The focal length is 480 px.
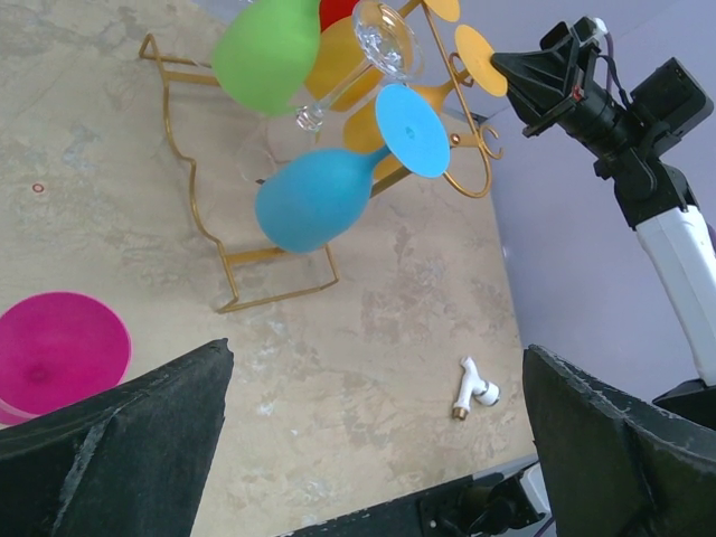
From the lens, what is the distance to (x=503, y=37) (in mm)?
871

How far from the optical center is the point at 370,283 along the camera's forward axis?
74.4cm

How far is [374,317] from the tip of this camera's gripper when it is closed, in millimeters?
582

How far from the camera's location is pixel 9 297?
46.9cm

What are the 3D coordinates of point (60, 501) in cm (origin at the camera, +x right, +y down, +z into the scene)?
(-4.5, 3.5, 7.6)

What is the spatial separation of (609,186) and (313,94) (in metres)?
0.628

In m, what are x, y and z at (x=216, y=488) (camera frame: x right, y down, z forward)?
(-0.149, 0.233, 0.521)

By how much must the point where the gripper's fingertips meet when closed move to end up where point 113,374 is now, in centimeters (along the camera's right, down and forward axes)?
(-18.3, 5.1, 21.6)

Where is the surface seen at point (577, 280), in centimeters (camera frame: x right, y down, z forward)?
(43.2, 2.3, 90.5)

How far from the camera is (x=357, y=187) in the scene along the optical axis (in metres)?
0.394

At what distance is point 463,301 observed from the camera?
2.847 feet

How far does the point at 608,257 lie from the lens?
0.861 meters

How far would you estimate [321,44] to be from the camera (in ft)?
1.675

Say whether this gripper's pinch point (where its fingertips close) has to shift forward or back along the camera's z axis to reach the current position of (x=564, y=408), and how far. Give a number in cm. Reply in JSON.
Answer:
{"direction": "back", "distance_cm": 4.2}

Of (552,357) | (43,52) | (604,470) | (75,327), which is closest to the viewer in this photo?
(604,470)

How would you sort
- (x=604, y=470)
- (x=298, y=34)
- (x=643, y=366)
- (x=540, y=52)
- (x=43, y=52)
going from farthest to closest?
(x=643, y=366) > (x=43, y=52) > (x=540, y=52) > (x=298, y=34) > (x=604, y=470)

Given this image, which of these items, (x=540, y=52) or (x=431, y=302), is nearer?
(x=540, y=52)

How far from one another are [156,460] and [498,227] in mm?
1042

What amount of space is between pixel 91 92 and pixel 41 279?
0.743ft

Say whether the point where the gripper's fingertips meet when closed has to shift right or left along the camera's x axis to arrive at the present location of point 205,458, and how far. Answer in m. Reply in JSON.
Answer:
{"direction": "left", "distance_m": 0.046}

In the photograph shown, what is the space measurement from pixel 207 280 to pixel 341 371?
0.215 m

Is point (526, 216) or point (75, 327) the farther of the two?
point (526, 216)

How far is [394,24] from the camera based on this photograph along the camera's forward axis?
362 millimetres

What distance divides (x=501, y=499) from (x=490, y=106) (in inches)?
32.96

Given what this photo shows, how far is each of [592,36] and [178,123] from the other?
0.505 metres

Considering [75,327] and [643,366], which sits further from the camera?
[643,366]

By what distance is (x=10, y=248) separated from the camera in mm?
481
